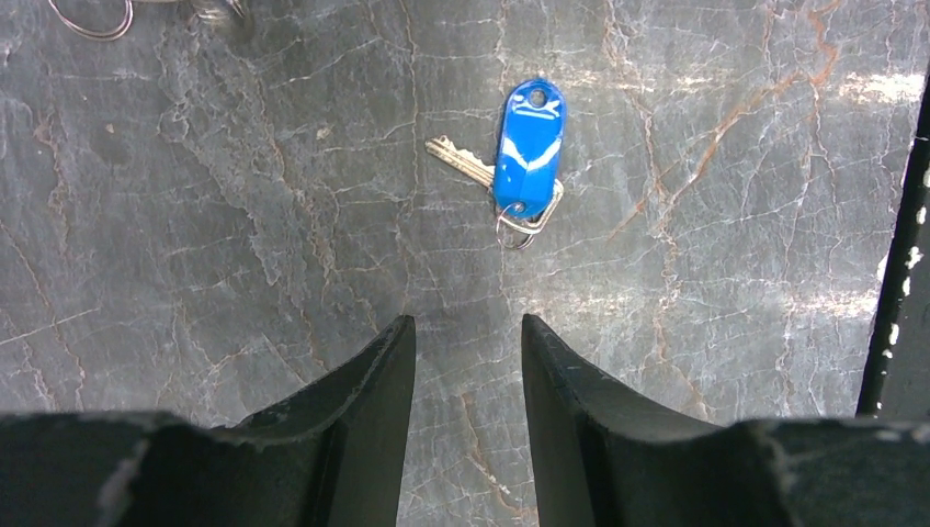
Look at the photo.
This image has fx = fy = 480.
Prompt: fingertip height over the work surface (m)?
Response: Around 0.037m

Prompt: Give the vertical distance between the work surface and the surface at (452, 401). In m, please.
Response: Around 0.000m

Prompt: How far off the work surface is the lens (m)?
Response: Around 0.179m

